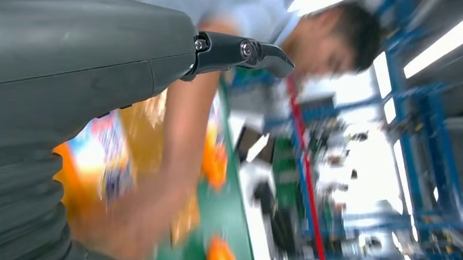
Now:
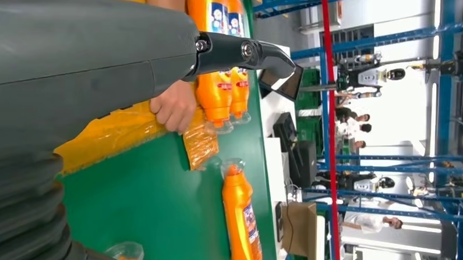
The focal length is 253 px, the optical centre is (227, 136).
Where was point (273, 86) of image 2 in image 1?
[248, 158]
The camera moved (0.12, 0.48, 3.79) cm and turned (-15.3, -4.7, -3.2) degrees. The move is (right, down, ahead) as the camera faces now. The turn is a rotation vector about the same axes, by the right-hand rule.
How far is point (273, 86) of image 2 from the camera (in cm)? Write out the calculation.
Same point in image 1: (248, 158)
Lens distortion: small
Without the rotation = (248, 158) rotated by (15.3, 4.7, 3.2) degrees = (270, 92)
Shift in y = 92 - 86 = 6 px, too small to triangulate
Depth by eye ~ 89.1 cm
